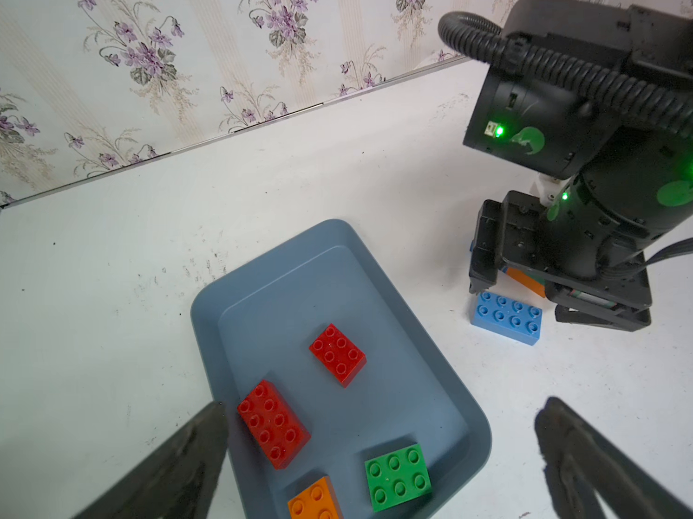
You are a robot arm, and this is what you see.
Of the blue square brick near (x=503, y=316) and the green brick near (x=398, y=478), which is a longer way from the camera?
The blue square brick.
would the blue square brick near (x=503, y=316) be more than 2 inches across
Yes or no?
No.
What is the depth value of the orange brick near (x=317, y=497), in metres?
0.244 metres.
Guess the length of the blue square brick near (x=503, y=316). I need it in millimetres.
64 millimetres.
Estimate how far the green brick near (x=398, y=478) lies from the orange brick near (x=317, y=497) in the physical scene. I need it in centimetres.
6.4 centimetres.
